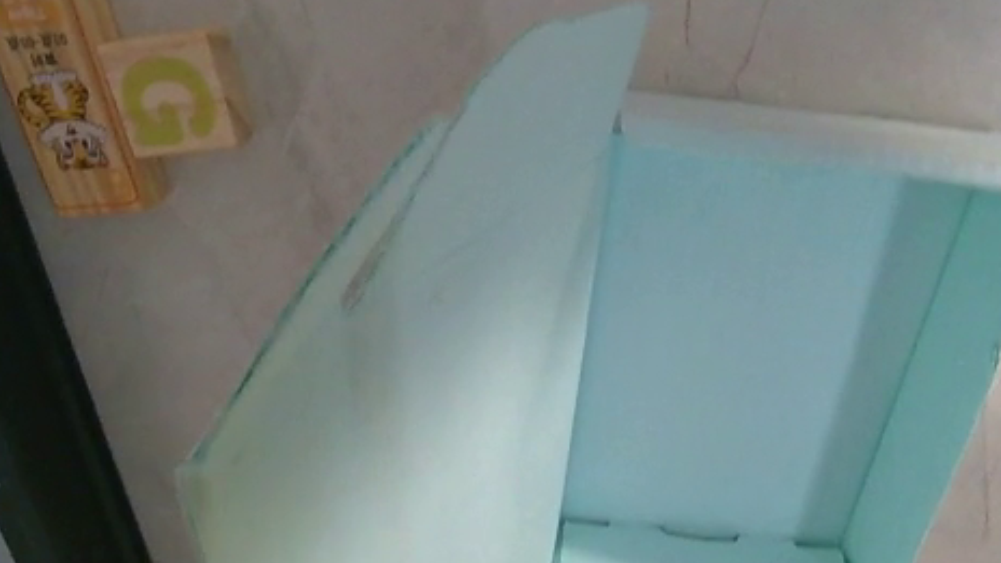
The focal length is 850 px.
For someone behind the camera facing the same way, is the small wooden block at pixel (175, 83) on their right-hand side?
No.
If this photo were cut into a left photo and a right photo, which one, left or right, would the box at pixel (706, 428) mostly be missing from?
Left.
